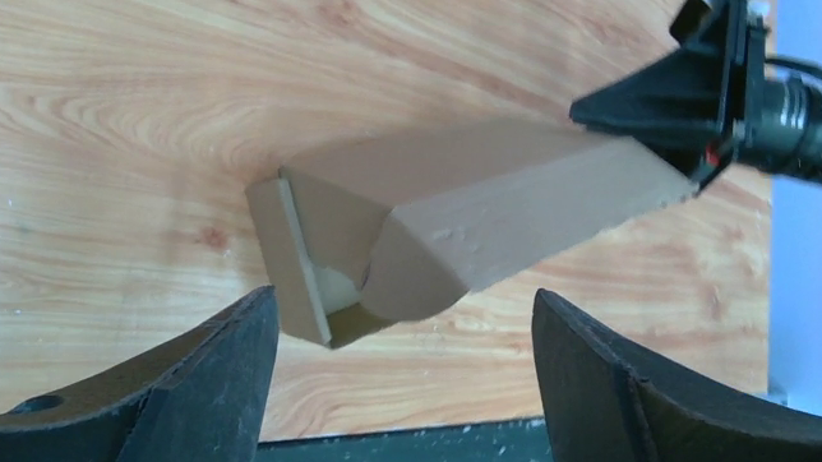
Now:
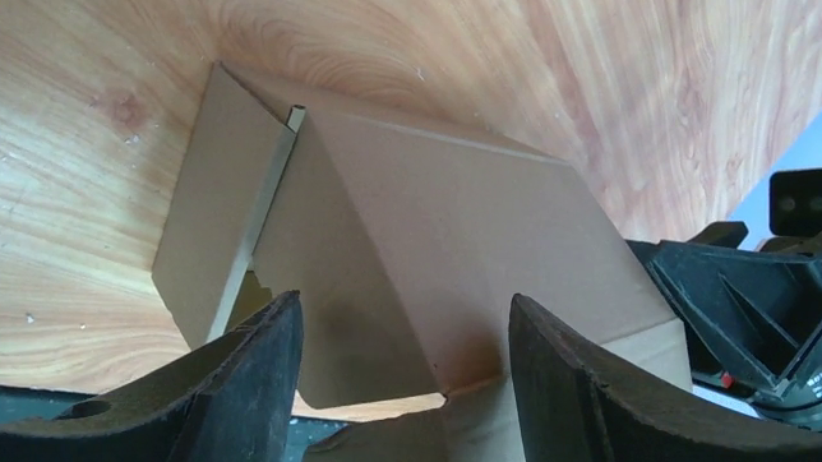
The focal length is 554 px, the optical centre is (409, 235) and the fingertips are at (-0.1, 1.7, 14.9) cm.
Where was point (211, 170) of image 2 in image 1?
[268, 238]
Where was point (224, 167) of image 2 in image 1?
[274, 232]
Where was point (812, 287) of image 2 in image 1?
[704, 58]
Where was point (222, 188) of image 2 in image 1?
[278, 243]
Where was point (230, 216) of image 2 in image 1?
[289, 252]
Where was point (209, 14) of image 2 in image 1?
[227, 167]
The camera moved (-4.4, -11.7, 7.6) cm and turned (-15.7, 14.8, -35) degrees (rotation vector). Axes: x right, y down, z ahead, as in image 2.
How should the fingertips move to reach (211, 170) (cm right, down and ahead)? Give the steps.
Match in image 1: (268, 238)
Lens distortion: small
With the camera's turn undone = (268, 238) rotated by (15.7, -14.8, 35) degrees = (175, -62)
Parallax in y = -62 − 170 = -232 px
Pixels from centre = -62 − 235 = -297 px
Depth = (focal length × move down − pixels from centre × move ahead) / parallax = (554 × (-11.7) − (-297) × 7.6) / (-232) = (-6481.8 − (-2257.2)) / (-232) = -4224.6 / (-232) = 18.2 cm
Right of the camera = (x − centre x) × depth / focal length = (211 − 409) × 18.2 / 554 = -6.5 cm
Down from the camera = (y − centre y) × depth / focal length = (170 − 235) × 18.2 / 554 = -2.1 cm
From the fingertips = (right, down, depth) − fingertips = (-6.5, -2.1, 18.2) − (-0.1, 1.7, 14.9) = (-6.4, -3.8, 3.3) cm
Between the fingers? no
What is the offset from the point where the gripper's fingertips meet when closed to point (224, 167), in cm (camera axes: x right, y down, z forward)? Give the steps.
Match in image 1: (274, 232)
Lens distortion: small
With the camera's turn undone = (274, 232) rotated by (15.7, -14.8, 35) degrees = (185, -63)
Parallax in y = -63 − 167 = -230 px
Pixels from centre = -63 − 235 = -298 px
Depth = (focal length × move down − pixels from centre × move ahead) / parallax = (554 × (-11.7) − (-298) × 7.6) / (-230) = (-6481.8 − (-2264.8)) / (-230) = -4217 / (-230) = 18.3 cm
Right of the camera = (x − centre x) × depth / focal length = (224 − 409) × 18.3 / 554 = -6.1 cm
Down from the camera = (y − centre y) × depth / focal length = (167 − 235) × 18.3 / 554 = -2.2 cm
From the fingertips = (right, down, depth) − fingertips = (-6.1, -2.2, 18.3) − (-0.1, 1.7, 14.9) = (-6.0, -3.9, 3.4) cm
Between the fingers? no
